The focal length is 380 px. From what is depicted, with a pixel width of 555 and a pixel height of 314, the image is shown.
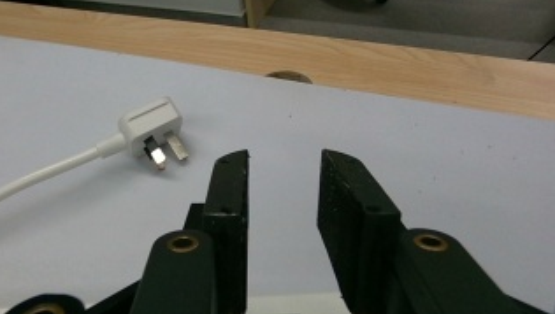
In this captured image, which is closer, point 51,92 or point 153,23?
point 51,92

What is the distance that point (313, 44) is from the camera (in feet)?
1.196

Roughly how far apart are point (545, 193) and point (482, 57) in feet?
0.538

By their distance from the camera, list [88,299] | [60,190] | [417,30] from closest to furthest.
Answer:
[88,299], [60,190], [417,30]

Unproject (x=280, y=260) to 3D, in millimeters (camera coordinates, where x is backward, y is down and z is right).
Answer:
(-195, 53, 1)

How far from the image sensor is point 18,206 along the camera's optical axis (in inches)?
8.88

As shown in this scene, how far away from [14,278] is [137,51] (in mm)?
251

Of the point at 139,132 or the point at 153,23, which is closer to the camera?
the point at 139,132

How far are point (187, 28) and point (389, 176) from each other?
10.98 inches

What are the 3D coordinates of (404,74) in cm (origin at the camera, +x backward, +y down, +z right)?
(-32.8, -6.9, 10.6)

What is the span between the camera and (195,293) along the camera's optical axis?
57mm

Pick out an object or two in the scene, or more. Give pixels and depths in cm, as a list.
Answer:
- plug (151,134): 22.6 cm

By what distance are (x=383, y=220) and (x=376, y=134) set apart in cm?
18.2

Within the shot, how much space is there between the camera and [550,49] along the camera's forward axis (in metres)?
1.390

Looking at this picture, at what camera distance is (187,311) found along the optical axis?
54mm

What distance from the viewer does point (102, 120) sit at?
0.904 ft

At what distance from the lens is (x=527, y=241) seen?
0.645 feet

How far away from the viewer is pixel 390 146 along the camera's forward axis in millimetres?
244
